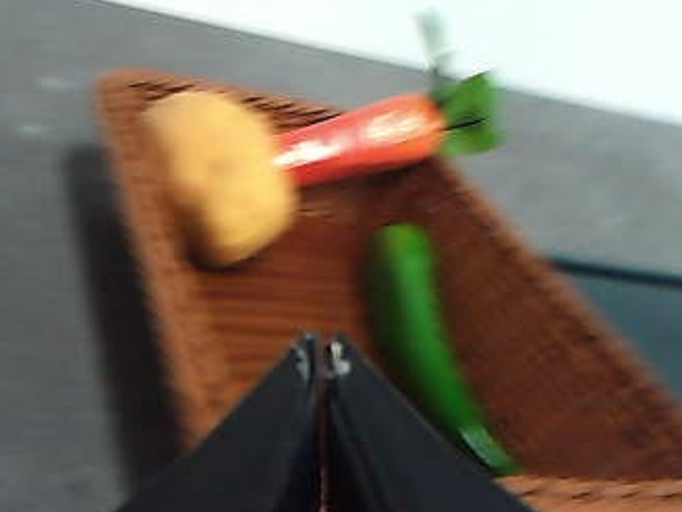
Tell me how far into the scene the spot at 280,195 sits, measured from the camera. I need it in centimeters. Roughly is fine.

~41 centimeters

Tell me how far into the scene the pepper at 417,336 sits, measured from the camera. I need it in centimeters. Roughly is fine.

~39 centimeters

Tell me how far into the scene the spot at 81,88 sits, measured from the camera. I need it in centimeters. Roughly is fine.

~58 centimeters

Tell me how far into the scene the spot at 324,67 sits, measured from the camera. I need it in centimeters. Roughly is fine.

~78 centimeters

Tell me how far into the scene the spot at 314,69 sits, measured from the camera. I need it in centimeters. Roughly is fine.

~77 centimeters

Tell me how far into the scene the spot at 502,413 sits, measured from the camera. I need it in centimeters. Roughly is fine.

~40 centimeters

